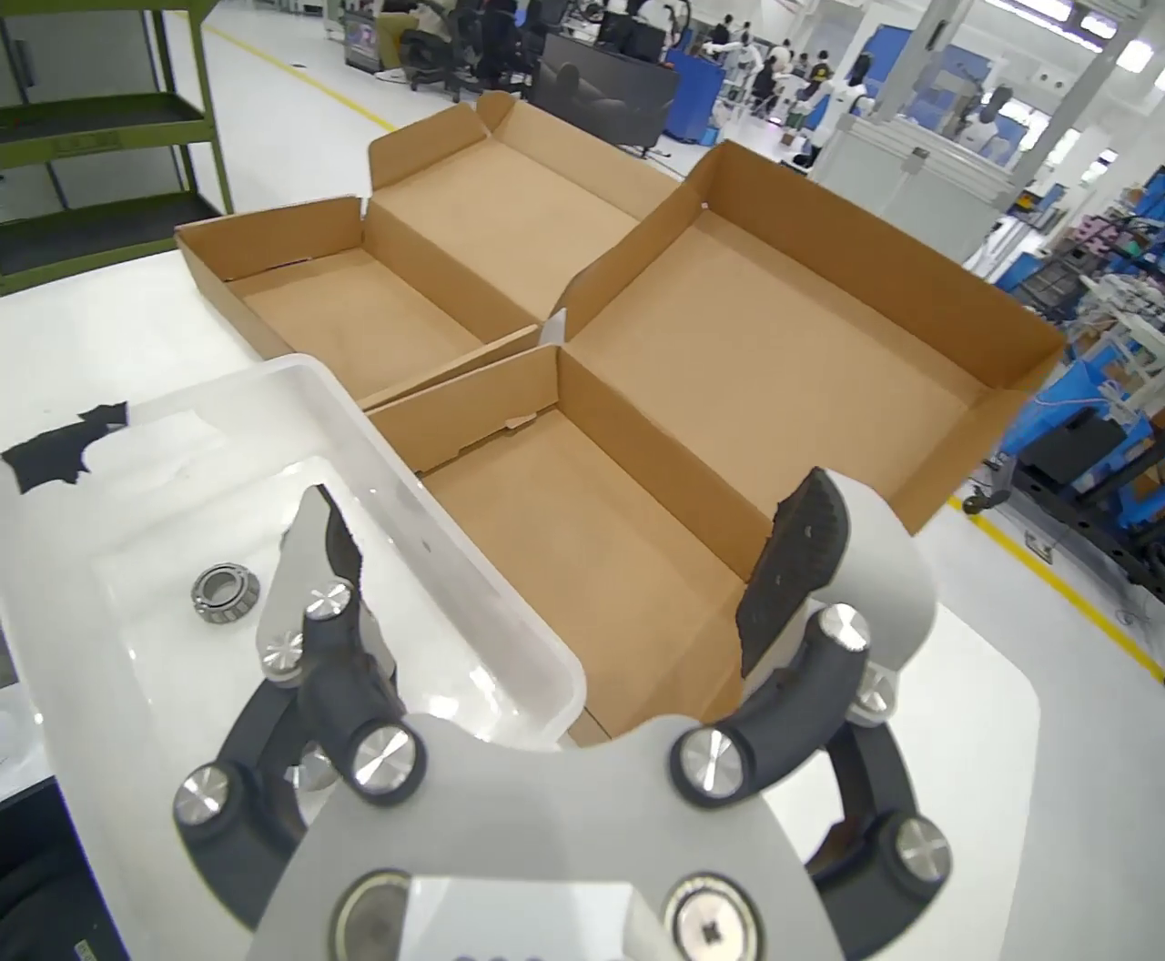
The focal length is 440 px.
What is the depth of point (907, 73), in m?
1.75
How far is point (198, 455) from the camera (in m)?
0.30
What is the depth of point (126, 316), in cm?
41.2
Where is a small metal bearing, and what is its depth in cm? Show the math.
Location: (224, 591)
Opposite edges: (225, 563), (225, 622)
Size in pixels = 622 - 563 = 59 px
Real size: about 3.8 cm
Distance from the camera = focal length * real size / size in pixels = 440 * 3.8 / 59 = 28.3 cm
